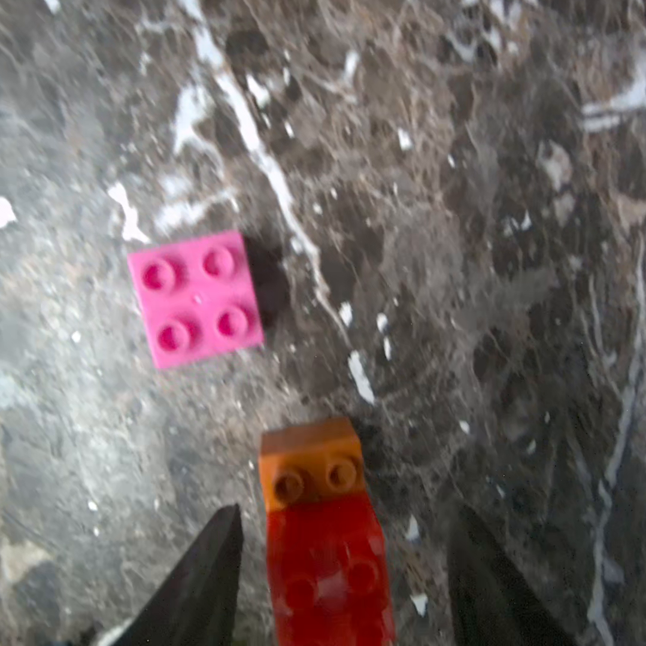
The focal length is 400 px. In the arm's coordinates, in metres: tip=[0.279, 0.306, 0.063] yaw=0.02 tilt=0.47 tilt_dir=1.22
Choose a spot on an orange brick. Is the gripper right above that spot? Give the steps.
Orange brick: at (308, 455)
Going straight down, the gripper lands at: (323, 474)
Offset right in the picture ~ -0.004 m
Offset up in the picture ~ 0.006 m
Picture right, in the arm's axes = (cos(yaw), sin(yaw)) = (cos(0.02), sin(0.02)) = (1.000, 0.020)
Picture up, in the arm's axes = (-sin(yaw), cos(yaw)) = (-0.020, 1.000)
Move = offset right * picture right + offset up * picture up = -0.004 * (1.000, 0.020) + 0.006 * (-0.020, 1.000) = (-0.004, 0.006) m
Target = tip + move = (0.279, 0.306) + (-0.004, 0.006) = (0.275, 0.312) m
Length of the move = sqrt((-0.004)**2 + 0.006**2) = 0.007 m
Lined up (within 0.02 m)? 0.007 < 0.02, so yes
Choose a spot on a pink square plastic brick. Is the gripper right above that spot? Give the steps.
Pink square plastic brick: at (193, 278)
Going straight down, the gripper lands at: (323, 474)
Offset right in the picture ~ -0.038 m
Offset up in the picture ~ 0.055 m
Picture right, in the arm's axes = (cos(yaw), sin(yaw)) = (cos(0.02), sin(0.02)) = (1.000, 0.020)
Picture up, in the arm's axes = (-sin(yaw), cos(yaw)) = (-0.020, 1.000)
Move = offset right * picture right + offset up * picture up = -0.038 * (1.000, 0.020) + 0.055 * (-0.020, 1.000) = (-0.039, 0.054) m
Target = tip + move = (0.279, 0.306) + (-0.039, 0.054) = (0.240, 0.360) m
Length of the move = sqrt((-0.039)**2 + 0.054**2) = 0.067 m
Lined up (within 0.02 m)? 0.067 >= 0.02, so no
